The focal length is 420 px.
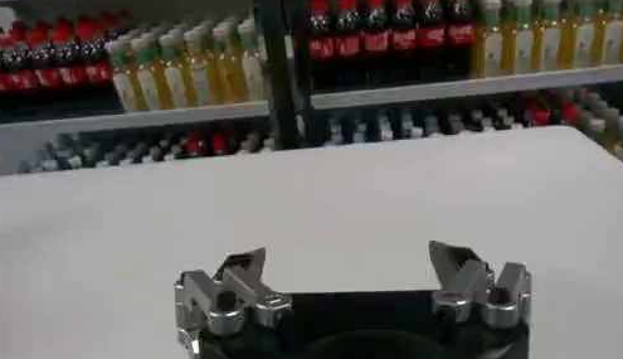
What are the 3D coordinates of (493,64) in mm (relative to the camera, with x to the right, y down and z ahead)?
(472, -296, 1038)

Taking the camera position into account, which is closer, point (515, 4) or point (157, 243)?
point (157, 243)

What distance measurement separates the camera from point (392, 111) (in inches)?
50.93

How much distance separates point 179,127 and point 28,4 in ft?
2.054

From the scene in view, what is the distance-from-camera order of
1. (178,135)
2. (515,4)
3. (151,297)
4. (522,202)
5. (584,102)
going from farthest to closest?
(178,135), (584,102), (515,4), (522,202), (151,297)

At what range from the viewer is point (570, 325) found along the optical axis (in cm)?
29.8

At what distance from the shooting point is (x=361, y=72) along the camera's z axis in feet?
3.607

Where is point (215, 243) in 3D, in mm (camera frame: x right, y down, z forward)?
(-102, 68, 456)

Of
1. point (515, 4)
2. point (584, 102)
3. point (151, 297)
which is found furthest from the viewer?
point (584, 102)

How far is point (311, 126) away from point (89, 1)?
33.75 inches

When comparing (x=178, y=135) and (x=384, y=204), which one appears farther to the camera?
(x=178, y=135)

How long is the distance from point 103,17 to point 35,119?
359mm

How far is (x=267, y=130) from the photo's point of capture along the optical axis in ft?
4.447

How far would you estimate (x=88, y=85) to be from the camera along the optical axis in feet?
3.884

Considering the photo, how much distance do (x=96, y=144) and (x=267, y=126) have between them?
56.0cm

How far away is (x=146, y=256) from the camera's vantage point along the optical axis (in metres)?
0.453

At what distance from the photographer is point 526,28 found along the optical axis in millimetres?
987

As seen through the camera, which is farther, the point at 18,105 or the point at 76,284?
the point at 18,105

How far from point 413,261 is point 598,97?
1148mm

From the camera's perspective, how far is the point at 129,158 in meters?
1.312

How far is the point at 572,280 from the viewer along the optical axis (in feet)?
1.103

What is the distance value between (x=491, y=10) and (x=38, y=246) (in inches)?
40.30

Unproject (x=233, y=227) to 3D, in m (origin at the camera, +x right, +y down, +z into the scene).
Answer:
(-0.087, 0.054, 0.480)
